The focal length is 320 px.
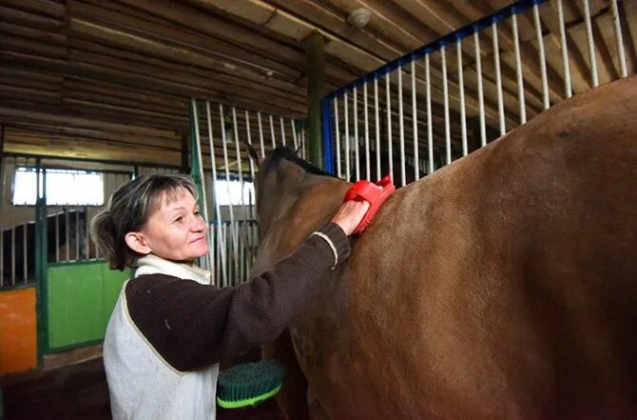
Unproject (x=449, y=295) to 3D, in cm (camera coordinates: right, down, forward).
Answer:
(32, 21, 78)

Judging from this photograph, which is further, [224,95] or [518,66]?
[224,95]

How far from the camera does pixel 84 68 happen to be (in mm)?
3338

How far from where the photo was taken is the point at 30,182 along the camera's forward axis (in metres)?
8.61

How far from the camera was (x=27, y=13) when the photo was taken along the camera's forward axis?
7.92 feet

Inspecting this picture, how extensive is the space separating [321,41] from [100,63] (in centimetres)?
227

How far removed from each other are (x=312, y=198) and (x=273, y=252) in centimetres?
38

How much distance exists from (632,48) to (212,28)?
425cm

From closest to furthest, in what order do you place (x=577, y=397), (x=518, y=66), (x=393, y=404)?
(x=577, y=397) < (x=393, y=404) < (x=518, y=66)

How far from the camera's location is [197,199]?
4.11 ft

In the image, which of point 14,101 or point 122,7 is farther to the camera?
point 14,101

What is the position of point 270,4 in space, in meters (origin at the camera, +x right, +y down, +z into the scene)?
(-0.37, -1.59, 2.49)

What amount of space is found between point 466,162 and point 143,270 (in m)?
1.05

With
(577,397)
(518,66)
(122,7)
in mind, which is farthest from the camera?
(122,7)

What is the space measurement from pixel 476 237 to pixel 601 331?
27 centimetres

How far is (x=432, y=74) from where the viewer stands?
11.8 ft

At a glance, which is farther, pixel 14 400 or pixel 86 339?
pixel 86 339

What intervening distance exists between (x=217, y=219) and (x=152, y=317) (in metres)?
2.68

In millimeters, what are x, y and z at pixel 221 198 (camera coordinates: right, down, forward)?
(-3011, -352, 9938)

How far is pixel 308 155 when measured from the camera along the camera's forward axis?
348cm

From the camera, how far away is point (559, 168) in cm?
67

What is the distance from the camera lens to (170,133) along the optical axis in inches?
232

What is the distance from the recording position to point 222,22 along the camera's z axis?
2.72 metres
